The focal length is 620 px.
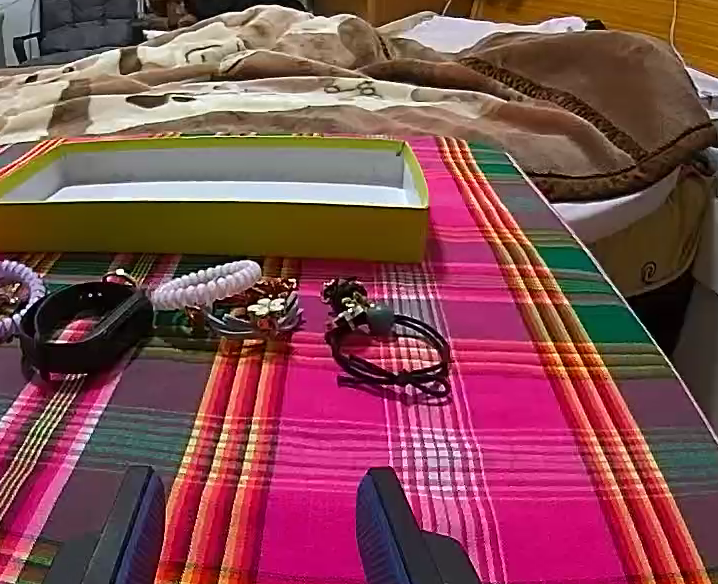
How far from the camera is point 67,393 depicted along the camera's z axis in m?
0.227

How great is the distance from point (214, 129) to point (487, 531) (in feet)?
2.589

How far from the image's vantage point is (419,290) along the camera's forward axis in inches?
12.68

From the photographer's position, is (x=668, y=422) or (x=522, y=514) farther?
(x=668, y=422)

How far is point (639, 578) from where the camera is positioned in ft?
0.535

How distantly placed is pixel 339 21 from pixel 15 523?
1.638 metres

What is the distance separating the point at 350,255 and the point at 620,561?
0.737ft

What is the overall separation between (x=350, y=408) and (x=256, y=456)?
0.143 ft

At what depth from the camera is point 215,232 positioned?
0.341 meters

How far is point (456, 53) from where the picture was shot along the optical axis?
153.3cm

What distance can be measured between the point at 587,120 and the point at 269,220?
2.559ft

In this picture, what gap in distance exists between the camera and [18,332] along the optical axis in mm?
261

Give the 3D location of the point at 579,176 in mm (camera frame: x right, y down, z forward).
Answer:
(318, -165, 831)

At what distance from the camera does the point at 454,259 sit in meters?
0.356

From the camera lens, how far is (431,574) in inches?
3.32

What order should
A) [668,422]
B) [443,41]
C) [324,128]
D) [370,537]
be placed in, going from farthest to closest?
[443,41], [324,128], [668,422], [370,537]

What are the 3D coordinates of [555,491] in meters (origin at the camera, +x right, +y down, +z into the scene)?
(0.070, 0.067, 0.198)

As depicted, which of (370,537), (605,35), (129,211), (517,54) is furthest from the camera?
(517,54)

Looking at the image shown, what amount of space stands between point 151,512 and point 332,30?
5.202ft

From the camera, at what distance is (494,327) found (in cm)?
29.4

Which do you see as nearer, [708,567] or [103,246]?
[708,567]

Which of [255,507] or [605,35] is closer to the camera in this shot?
[255,507]

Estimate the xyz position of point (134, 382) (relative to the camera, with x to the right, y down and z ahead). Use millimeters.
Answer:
(-90, 37, 236)
